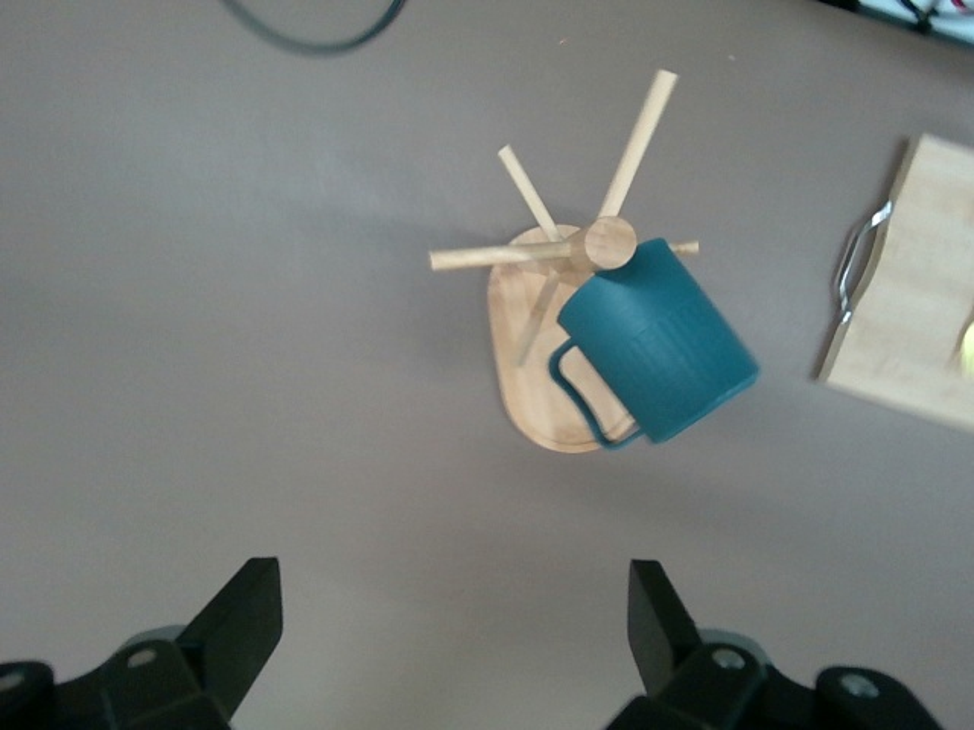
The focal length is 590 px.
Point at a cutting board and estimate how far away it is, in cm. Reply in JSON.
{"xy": [894, 356], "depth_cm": 55.8}
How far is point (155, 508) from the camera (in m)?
0.588
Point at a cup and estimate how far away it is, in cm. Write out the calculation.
Pixel: (644, 323)
Edges: (591, 279), (691, 424)
Size in the image = √((691 - 591)² + (424 - 279)²) = 176 px
Actual size ≈ 9.3 cm
Distance from the camera = focal length · actual size / size in the image = 590 · 9.3 / 176 = 31.2 cm
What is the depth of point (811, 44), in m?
0.531
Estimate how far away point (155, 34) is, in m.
0.523
